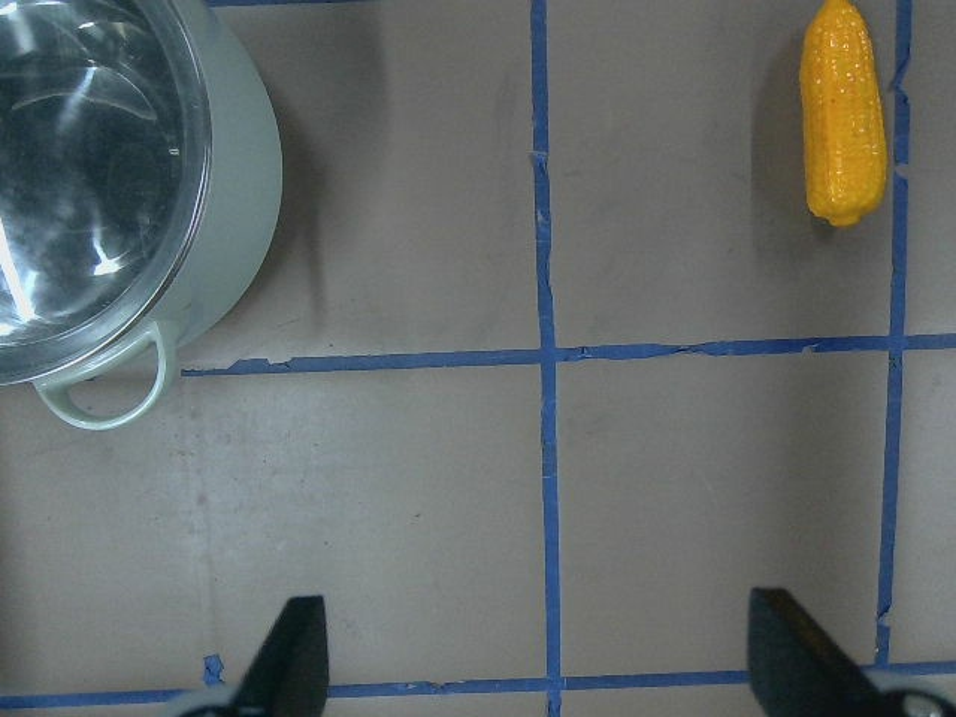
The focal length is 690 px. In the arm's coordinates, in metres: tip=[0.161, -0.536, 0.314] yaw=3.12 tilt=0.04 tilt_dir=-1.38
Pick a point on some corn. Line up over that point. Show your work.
Corn: pixel (844, 141)
Spot straight below the gripper: (504, 416)
Gap right in the picture ≈ 0.206 m
Gap up in the picture ≈ 0.171 m
Picture right, in the arm's axes = (cos(yaw), sin(yaw)) = (cos(3.12), sin(3.12)) = (-1.000, 0.022)
Picture up, in the arm's axes = (-sin(yaw), cos(yaw)) = (-0.022, -1.000)
Move = gap right × picture right + gap up × picture up = 0.206 × (-1.000, 0.022) + 0.171 × (-0.022, -1.000) = (-0.210, -0.166) m
Goal = tip + move = (0.161, -0.536) + (-0.210, -0.166) = (-0.049, -0.702) m
Distance to move = √((-0.210)² + (-0.166)²) = 0.268 m
Lined up before the move (within 0.02 m)? 0.268 ≥ 0.02, so no
